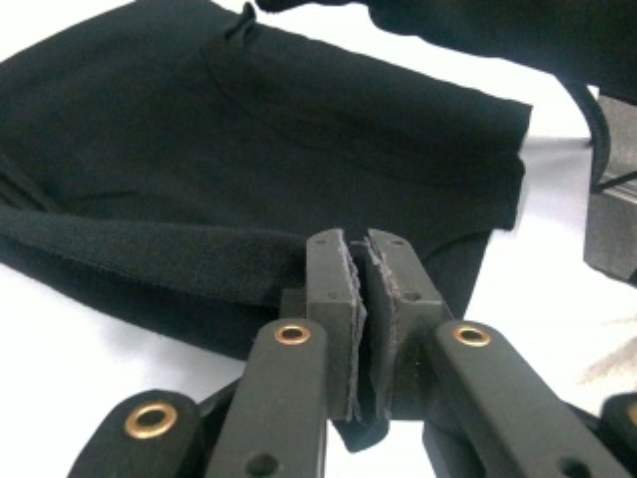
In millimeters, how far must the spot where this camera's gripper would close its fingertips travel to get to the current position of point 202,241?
73

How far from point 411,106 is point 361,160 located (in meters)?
0.070

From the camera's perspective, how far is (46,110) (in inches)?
10.61

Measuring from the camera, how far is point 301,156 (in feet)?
0.872

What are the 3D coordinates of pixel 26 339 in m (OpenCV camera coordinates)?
(-0.129, 0.044, 0.188)

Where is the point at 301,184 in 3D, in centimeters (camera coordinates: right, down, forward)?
(-1.0, -3.2, 25.3)

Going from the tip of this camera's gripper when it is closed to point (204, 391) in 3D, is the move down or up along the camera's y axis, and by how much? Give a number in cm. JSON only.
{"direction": "down", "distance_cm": 5.7}

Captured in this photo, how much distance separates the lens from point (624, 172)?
1244 millimetres

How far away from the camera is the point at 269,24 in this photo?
1.195ft

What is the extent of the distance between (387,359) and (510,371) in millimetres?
25

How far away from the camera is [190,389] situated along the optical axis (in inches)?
7.15

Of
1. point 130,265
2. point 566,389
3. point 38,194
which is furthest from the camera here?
point 38,194

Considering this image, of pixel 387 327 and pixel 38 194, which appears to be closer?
pixel 387 327

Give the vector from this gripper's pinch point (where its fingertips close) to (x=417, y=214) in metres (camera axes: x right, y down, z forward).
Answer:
(0.047, -0.022, 0.135)

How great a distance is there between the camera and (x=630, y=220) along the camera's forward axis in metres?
1.184

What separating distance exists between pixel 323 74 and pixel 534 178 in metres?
0.164

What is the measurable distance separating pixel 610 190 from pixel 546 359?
128.6cm

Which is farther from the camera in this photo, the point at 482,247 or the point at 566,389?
the point at 482,247

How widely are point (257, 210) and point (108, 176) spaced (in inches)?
3.43

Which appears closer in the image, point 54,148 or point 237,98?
point 54,148

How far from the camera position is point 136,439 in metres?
0.052

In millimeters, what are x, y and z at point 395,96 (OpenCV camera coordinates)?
(55, -103, 312)

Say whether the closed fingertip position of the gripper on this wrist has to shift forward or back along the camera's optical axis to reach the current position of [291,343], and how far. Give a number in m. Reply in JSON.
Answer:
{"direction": "back", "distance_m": 0.042}

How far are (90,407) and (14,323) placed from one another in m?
0.056

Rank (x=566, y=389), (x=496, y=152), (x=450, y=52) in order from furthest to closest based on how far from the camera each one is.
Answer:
(x=450, y=52)
(x=496, y=152)
(x=566, y=389)

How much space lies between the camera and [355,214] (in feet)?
0.802

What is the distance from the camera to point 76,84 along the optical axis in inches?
11.31
